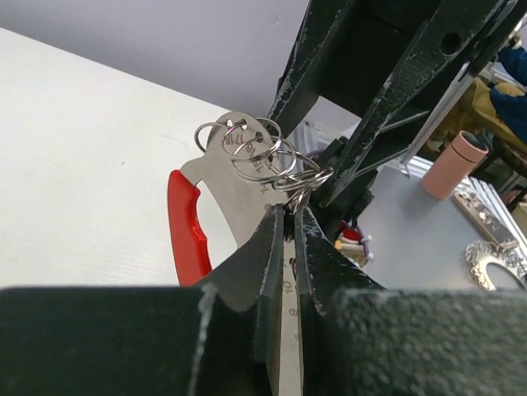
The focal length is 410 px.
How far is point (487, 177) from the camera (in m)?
2.71
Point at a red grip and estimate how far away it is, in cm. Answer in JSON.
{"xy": [189, 239], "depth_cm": 19.4}
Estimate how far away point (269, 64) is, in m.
0.74
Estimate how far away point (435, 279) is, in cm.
63.3
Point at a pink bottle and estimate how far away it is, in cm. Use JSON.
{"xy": [466, 150], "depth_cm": 76.6}
